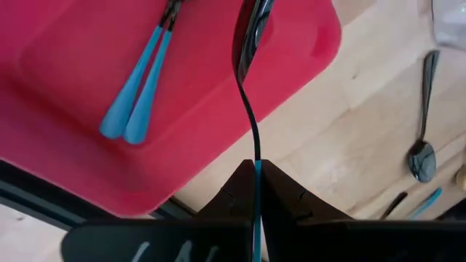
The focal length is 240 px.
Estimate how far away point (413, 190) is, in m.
0.416
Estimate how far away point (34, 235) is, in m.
0.211
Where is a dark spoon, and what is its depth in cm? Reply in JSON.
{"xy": [421, 153], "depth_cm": 33.8}
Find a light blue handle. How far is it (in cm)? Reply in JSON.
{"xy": [112, 124], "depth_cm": 18.9}
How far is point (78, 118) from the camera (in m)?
0.178
